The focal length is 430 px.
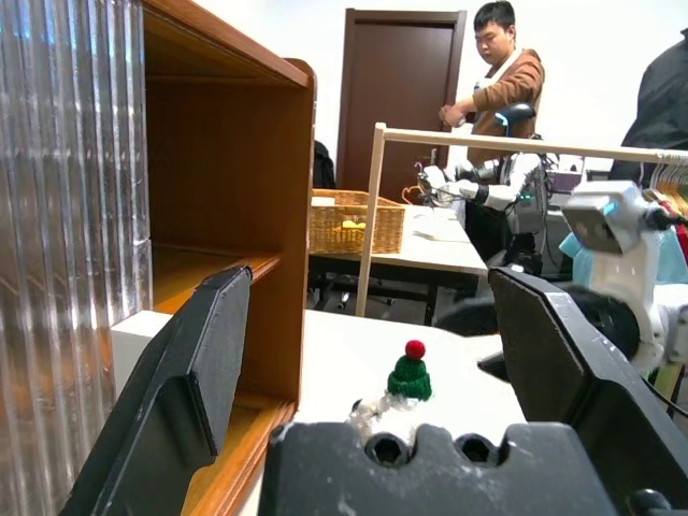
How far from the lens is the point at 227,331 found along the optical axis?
0.296 feet

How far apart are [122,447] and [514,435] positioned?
0.186ft

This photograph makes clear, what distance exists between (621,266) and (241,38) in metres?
0.289

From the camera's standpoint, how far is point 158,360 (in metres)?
0.072

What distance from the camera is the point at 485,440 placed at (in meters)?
0.063

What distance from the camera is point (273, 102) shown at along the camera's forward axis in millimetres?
379

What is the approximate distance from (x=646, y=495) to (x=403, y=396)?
329mm

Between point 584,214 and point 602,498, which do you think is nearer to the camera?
point 602,498

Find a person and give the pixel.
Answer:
(500,71)

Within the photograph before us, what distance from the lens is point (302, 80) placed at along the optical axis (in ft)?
1.190

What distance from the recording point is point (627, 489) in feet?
0.219

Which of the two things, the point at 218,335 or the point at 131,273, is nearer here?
the point at 218,335

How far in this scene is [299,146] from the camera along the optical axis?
0.385m

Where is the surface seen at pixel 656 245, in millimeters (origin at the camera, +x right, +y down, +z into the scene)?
(198, -9, 267)

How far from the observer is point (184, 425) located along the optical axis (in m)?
0.073

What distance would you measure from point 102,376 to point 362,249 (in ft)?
2.945

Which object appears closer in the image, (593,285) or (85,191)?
(85,191)

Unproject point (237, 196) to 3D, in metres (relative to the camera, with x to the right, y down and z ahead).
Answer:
(-0.102, -0.061, 0.407)
